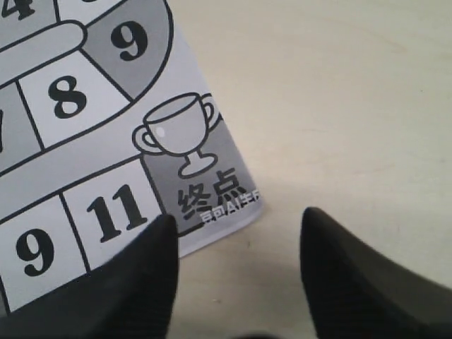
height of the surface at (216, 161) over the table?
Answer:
0.0 inches
